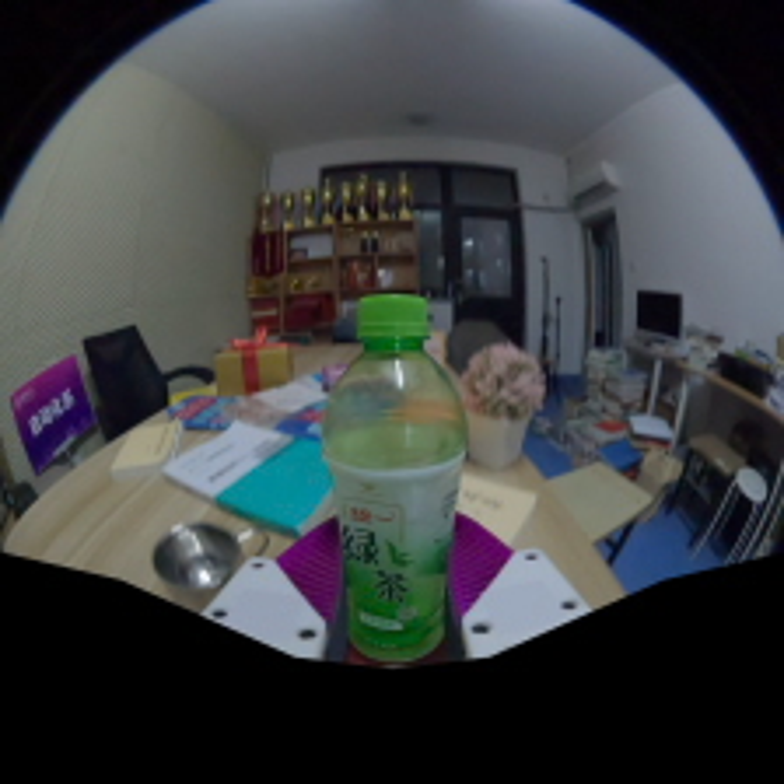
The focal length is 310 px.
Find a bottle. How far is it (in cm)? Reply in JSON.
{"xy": [397, 491], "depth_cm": 9.2}
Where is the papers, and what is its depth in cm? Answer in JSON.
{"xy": [218, 456], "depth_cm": 35.1}
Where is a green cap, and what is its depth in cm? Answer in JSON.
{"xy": [397, 320], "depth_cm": 9.8}
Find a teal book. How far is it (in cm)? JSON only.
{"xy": [281, 484], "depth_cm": 30.1}
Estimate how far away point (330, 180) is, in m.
2.62
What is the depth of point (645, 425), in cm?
117.5
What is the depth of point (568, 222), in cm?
265.5
